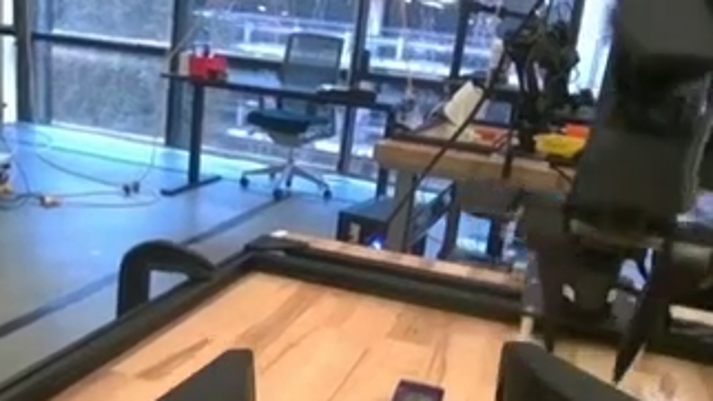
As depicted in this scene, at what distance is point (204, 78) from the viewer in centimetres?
464.1

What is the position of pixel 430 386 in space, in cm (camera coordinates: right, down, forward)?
(5.6, 14.4, 55.0)

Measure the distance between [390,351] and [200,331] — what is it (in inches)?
6.78

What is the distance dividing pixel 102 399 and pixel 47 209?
3.832 metres

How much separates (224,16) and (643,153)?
4661 mm

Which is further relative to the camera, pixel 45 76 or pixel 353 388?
pixel 45 76

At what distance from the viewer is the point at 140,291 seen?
727mm

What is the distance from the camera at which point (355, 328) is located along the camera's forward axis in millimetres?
685

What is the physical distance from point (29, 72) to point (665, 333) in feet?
16.977

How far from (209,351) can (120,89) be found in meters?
4.724

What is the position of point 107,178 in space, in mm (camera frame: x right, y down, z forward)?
(-1625, -142, 4602)

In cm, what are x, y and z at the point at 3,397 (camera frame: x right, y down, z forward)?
(-22.8, 12.7, 44.3)

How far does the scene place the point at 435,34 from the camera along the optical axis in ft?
14.727

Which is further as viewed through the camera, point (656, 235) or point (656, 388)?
point (656, 388)

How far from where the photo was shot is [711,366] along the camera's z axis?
2.325ft

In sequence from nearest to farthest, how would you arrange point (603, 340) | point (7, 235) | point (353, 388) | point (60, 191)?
point (353, 388) < point (603, 340) < point (7, 235) < point (60, 191)

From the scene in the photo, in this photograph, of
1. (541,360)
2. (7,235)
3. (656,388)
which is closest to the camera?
(541,360)

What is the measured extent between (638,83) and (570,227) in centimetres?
8.5

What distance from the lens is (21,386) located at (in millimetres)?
461

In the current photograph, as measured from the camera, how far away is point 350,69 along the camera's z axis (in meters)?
4.636

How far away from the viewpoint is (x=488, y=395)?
1.906 feet

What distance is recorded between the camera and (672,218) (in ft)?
1.281

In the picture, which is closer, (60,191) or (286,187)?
(60,191)
